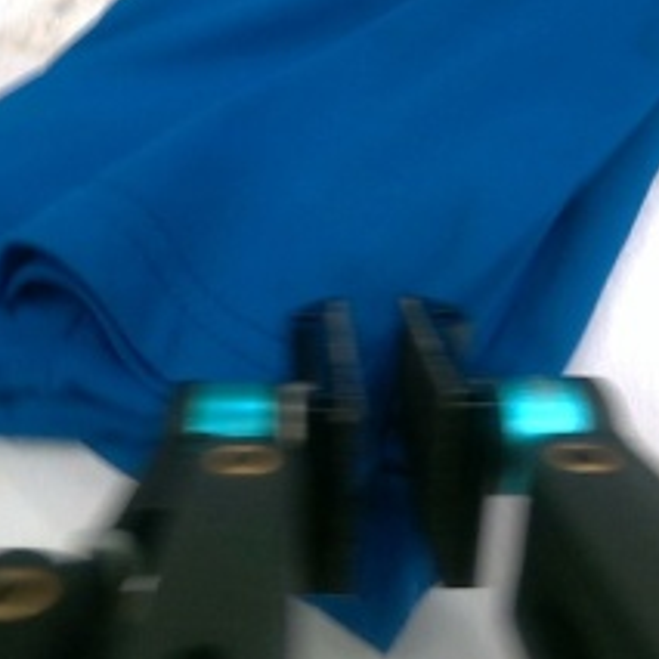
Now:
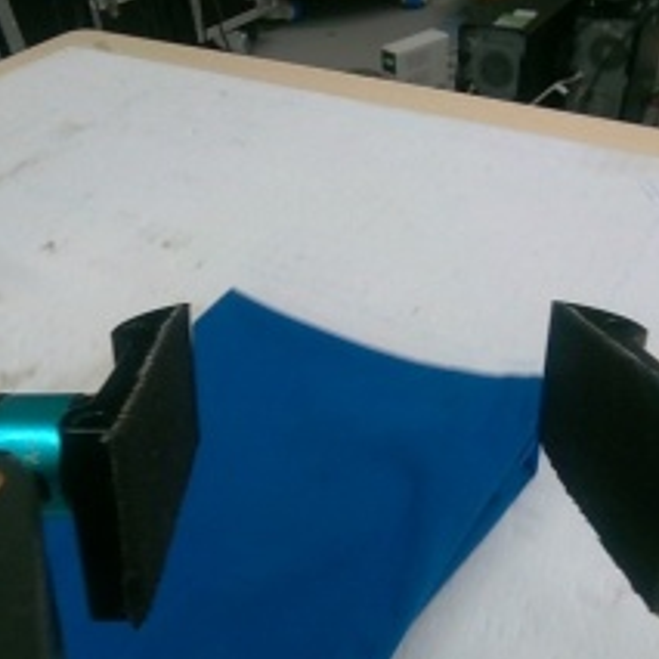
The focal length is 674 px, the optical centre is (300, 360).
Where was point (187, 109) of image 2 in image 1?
out of view
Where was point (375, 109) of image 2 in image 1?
out of view
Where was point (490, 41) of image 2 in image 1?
out of view
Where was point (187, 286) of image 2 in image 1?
out of view
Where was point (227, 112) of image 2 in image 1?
out of view
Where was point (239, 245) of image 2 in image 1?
out of view
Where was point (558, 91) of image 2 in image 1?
out of view
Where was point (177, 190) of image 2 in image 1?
out of view
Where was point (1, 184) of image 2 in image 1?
out of view
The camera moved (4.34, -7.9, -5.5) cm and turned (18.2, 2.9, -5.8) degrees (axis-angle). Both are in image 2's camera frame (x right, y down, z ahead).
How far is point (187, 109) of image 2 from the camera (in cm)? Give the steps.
In image 1: out of view, so can't triangulate
Depth ≈ 53.4 cm
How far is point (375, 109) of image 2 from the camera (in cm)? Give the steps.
In image 1: out of view, so can't triangulate
Depth ≈ 49.1 cm
